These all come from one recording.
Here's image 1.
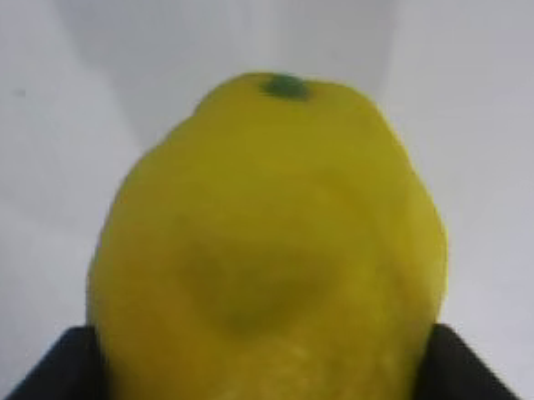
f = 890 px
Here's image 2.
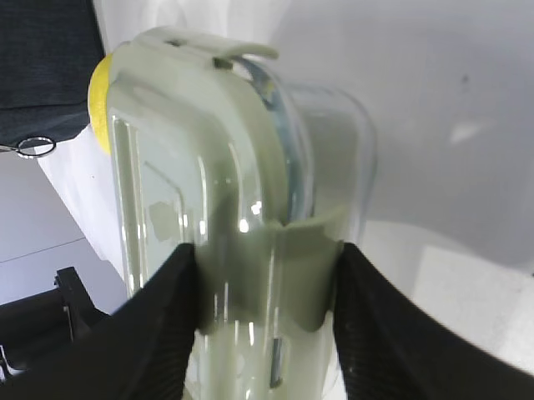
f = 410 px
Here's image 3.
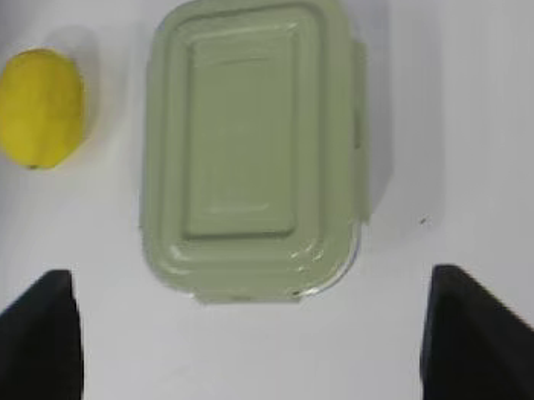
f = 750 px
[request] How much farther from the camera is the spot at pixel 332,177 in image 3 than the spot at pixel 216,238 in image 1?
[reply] 22.4 centimetres
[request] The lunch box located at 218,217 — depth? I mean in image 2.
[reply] 8.7 centimetres
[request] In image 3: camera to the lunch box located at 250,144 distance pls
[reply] 33.5 centimetres
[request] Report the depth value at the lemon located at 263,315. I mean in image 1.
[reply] 10.2 centimetres
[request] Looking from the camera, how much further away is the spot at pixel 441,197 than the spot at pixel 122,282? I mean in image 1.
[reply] 5.1 centimetres
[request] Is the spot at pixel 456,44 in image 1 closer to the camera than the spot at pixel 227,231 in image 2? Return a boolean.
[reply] false
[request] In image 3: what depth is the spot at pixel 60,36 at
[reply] 44.4 centimetres
